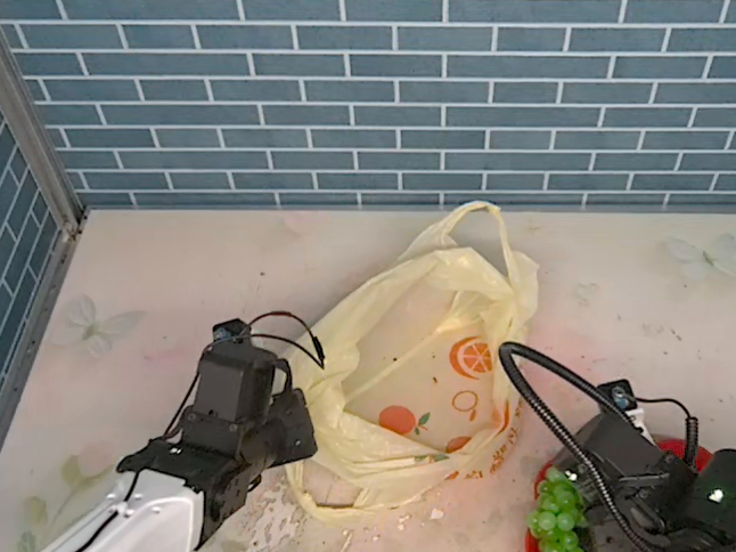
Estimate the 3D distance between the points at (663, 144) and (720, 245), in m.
0.17
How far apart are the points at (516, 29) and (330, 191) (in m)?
0.38
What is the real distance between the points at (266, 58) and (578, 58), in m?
0.40
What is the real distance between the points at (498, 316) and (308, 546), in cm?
34.0
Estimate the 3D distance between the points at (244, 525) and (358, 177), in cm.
52.7
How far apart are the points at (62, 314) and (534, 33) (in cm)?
71.5
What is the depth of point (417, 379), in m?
1.04
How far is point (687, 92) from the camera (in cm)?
111.3
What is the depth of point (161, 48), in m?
1.06
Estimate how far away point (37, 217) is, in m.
1.20
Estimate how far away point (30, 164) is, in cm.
117.0
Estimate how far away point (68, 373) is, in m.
1.07
